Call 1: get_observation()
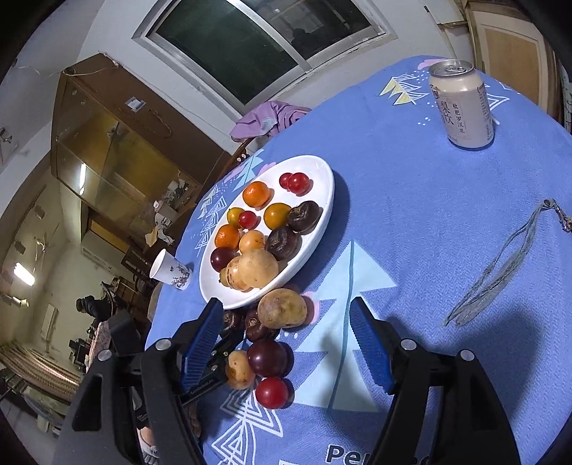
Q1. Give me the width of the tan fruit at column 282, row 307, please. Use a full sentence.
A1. The tan fruit at column 282, row 307 is roughly 4.6 cm across.

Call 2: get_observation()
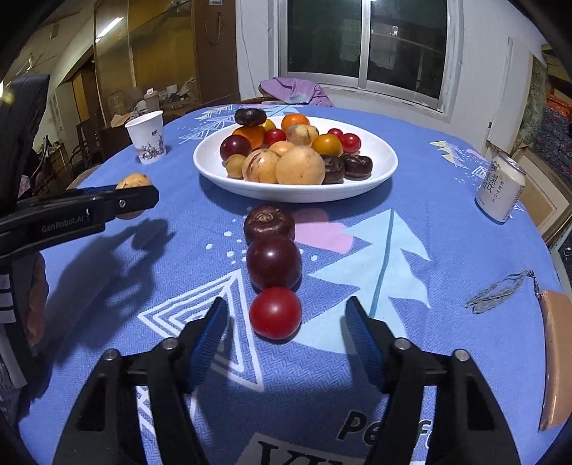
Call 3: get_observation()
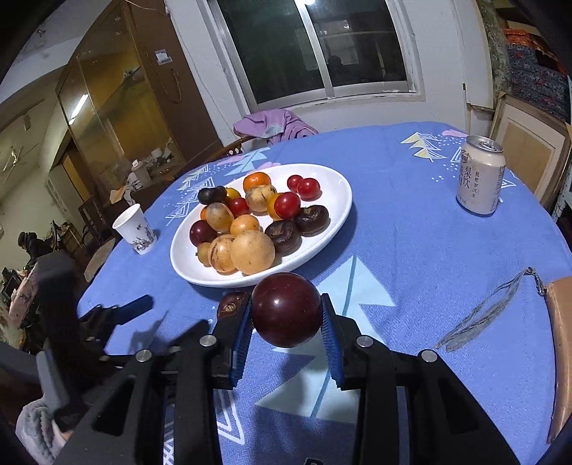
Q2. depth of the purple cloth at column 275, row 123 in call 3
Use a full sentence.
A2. The estimated depth of the purple cloth at column 275, row 123 in call 3 from the camera is 100.1 cm.

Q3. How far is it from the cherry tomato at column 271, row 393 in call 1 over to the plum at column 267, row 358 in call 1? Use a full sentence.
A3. The real-world distance between the cherry tomato at column 271, row 393 in call 1 and the plum at column 267, row 358 in call 1 is approximately 3.4 cm.

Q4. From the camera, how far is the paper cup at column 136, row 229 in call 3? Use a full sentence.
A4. The distance from the camera to the paper cup at column 136, row 229 in call 3 comes out to 34.5 cm.

